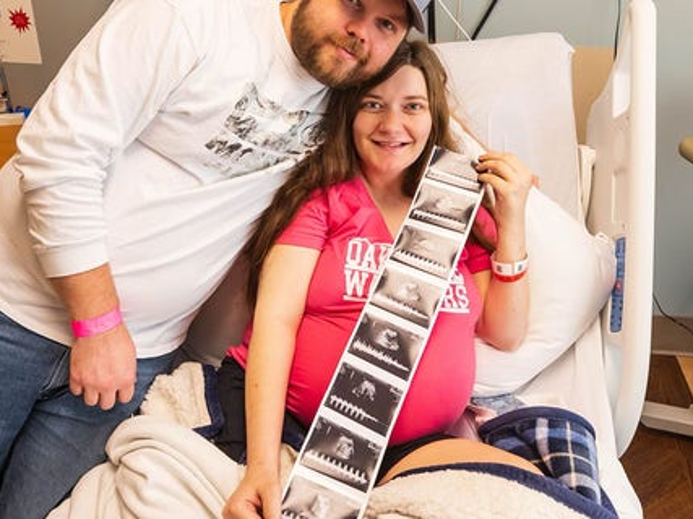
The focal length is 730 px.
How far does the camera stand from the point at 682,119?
2.03m

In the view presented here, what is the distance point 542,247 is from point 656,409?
0.95 meters

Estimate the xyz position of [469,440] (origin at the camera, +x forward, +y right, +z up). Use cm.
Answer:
(122, 20, -30)

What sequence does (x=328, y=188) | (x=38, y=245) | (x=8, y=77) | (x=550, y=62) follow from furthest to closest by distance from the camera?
(x=8, y=77)
(x=550, y=62)
(x=328, y=188)
(x=38, y=245)

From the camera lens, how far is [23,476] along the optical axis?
1.26m

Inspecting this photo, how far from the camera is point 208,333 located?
1497 mm

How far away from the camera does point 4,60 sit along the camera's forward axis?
2.12 m

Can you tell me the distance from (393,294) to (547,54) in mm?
784

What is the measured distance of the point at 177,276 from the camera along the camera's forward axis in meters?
1.26

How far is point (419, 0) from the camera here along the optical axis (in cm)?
115

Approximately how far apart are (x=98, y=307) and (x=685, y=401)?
176 centimetres

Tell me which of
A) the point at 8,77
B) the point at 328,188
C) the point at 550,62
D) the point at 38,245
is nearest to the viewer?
the point at 38,245

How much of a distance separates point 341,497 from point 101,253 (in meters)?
0.53

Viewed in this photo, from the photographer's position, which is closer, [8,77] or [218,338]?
[218,338]

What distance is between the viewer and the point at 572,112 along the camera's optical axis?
1653 mm

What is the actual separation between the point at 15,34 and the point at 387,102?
134cm

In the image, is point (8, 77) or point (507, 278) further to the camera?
point (8, 77)

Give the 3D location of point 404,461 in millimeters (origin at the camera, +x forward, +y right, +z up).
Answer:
(1178, 93, -324)

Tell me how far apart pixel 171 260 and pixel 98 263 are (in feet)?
0.44

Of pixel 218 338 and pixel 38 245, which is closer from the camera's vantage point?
pixel 38 245

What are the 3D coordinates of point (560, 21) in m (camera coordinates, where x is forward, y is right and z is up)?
(1.95, 0.56, 0.63)

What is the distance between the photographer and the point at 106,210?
3.91 feet

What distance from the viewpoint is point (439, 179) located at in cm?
135
